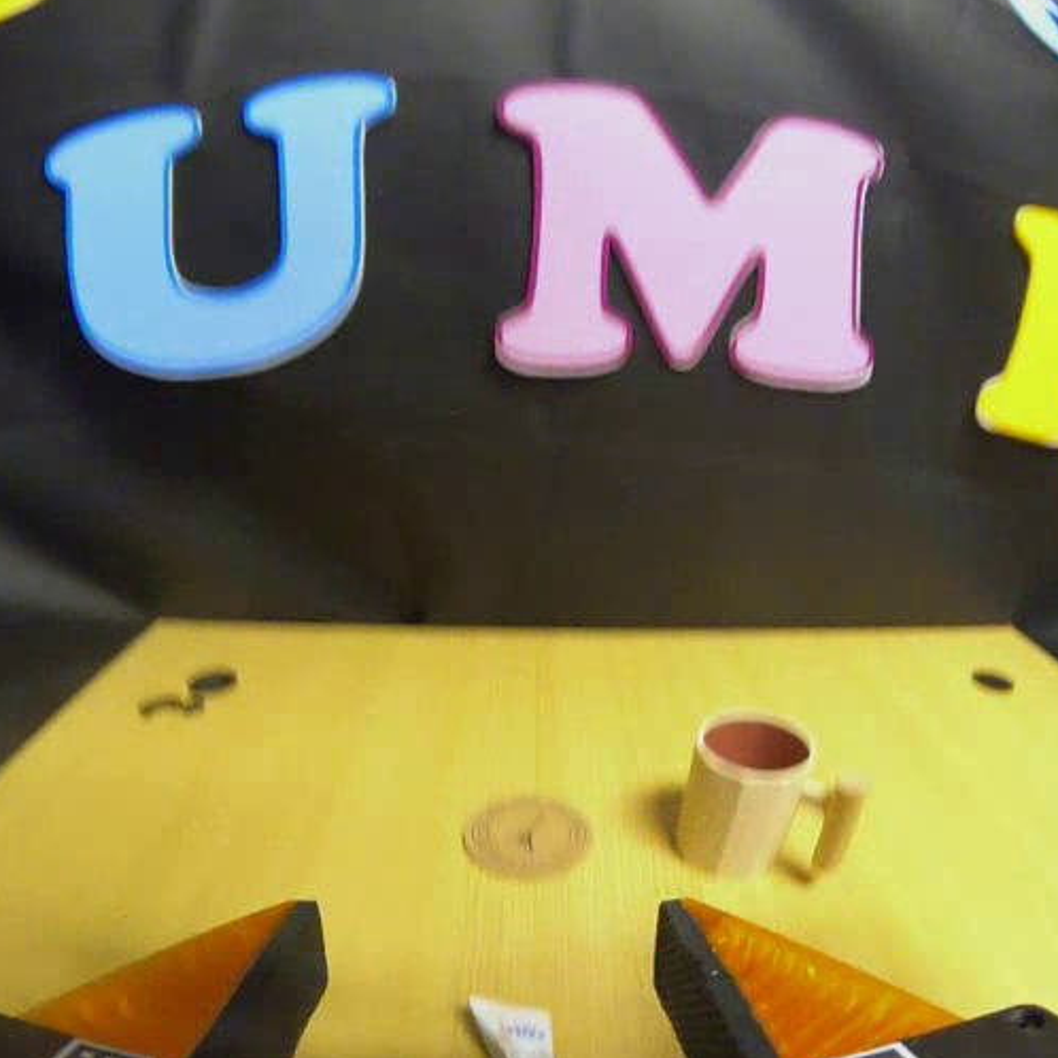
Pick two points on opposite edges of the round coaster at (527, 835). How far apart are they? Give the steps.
Physical size ~ 8.6 cm
Opposite edges: (467, 830), (587, 845)
Size in pixels = sqrt((587 - 467)**2 + (845 - 830)**2) = 121 px
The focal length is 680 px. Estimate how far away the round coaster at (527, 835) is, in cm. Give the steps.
Depth = focal length * physical size / size in pixels = 680 * 8.6 / 121 = 48.3 cm
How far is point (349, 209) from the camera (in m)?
0.460
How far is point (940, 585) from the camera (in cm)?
68.0
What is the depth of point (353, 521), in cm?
64.4
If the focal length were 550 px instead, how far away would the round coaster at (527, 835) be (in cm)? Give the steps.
Depth = focal length * physical size / size in pixels = 550 * 8.6 / 121 = 39.1 cm
